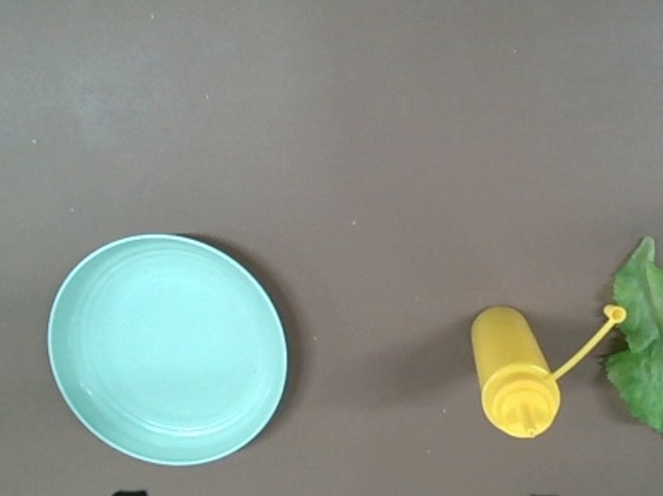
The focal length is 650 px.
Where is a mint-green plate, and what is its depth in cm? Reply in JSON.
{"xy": [167, 335], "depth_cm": 53.9}
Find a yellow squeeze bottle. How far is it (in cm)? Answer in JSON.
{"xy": [518, 385], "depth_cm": 38.5}
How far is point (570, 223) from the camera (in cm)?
50.6
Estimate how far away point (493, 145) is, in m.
0.50
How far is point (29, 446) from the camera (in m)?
0.58
